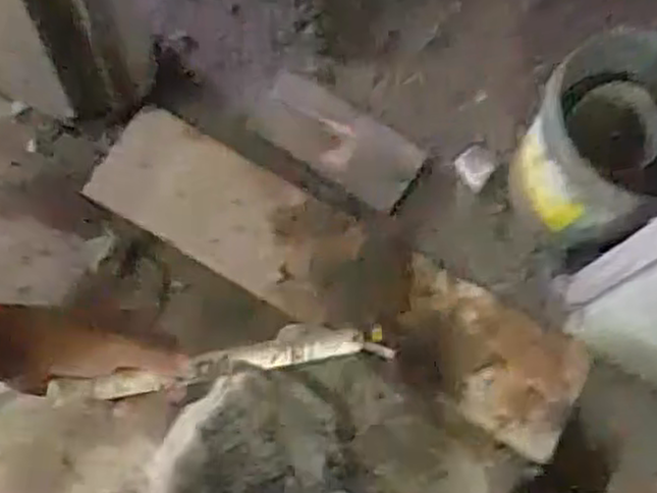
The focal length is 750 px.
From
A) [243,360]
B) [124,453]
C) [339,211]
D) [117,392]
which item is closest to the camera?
[117,392]

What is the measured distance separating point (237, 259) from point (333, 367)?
64.5 centimetres

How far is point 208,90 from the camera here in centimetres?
153.8

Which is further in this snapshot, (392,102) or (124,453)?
(392,102)

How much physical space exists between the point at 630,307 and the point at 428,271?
38.5 centimetres

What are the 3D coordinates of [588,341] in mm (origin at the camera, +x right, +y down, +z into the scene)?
(496, 182, 1458)

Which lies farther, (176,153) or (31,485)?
(176,153)

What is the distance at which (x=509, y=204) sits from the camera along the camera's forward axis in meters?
1.58

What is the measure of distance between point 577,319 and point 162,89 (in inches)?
36.58

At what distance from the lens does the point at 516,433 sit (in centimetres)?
142.3

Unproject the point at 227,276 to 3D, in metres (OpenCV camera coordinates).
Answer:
(-0.198, 0.059, 1.477)

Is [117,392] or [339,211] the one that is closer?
[117,392]

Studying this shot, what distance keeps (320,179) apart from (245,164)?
15.8 centimetres

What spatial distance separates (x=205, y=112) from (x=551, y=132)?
69.0cm

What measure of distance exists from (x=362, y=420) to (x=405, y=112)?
0.92 metres

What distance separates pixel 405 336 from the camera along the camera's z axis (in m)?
1.44

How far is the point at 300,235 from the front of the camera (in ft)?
4.93

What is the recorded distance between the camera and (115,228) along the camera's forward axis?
147.9cm

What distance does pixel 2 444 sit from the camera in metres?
1.37

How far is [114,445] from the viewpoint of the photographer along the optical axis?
1369mm

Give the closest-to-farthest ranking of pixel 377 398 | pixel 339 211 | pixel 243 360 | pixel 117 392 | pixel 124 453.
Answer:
pixel 117 392 → pixel 243 360 → pixel 377 398 → pixel 124 453 → pixel 339 211

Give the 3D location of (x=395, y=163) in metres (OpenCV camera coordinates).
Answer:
(0.145, -0.180, 1.637)

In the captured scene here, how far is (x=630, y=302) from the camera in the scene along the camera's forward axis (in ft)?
4.08
